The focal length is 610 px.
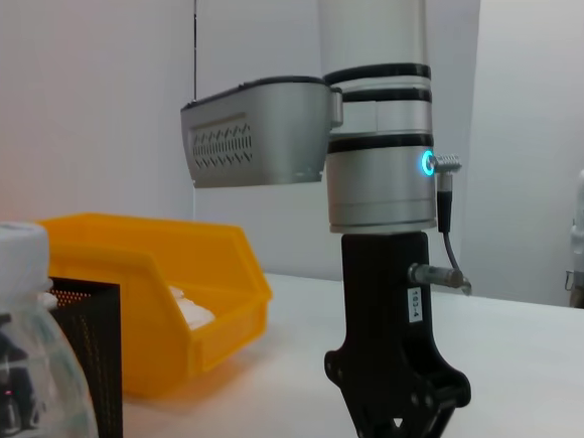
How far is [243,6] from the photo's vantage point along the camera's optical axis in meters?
0.875

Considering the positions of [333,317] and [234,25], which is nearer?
[333,317]

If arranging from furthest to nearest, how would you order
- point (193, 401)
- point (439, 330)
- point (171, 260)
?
1. point (439, 330)
2. point (171, 260)
3. point (193, 401)

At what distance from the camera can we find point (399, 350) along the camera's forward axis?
11.33 inches

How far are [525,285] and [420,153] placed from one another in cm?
230.0

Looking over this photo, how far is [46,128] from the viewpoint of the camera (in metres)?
0.642

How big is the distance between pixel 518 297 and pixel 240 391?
2.142 metres

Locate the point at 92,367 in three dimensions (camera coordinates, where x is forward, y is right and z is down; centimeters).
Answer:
(36.5, -11.9, 8.8)

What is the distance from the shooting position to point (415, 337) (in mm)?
290

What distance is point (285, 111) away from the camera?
0.825ft

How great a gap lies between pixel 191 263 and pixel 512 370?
30.5cm

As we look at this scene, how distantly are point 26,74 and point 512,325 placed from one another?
0.572 metres

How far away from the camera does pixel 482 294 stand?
246.4cm

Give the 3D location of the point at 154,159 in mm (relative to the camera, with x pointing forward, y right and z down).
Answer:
(828, -185, -80)

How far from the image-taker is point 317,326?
65.6 cm

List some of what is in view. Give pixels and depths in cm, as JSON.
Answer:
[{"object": "white paper ball", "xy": [194, 306], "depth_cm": 53.5}]

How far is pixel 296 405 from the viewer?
468mm

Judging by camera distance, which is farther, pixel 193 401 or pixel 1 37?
pixel 1 37
